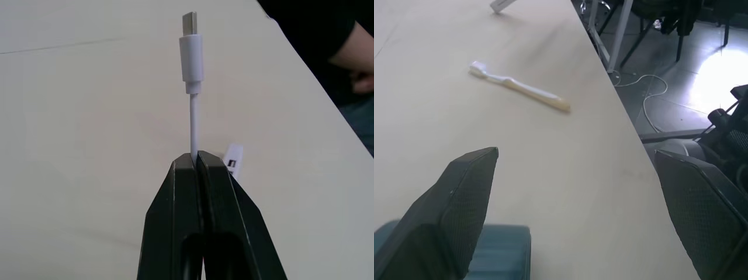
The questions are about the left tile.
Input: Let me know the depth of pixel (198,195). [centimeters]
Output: Its depth is about 6.9 centimeters.
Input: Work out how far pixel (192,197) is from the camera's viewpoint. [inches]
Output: Depth: 2.5 inches.
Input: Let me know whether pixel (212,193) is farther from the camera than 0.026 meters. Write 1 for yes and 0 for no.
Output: 1
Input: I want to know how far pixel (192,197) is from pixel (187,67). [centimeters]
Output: 4.9 centimeters or so.
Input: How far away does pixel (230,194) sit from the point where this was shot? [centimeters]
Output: It's roughly 6.6 centimeters from the lens.
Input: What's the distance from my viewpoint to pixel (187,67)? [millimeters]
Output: I'd estimate 87 millimeters.
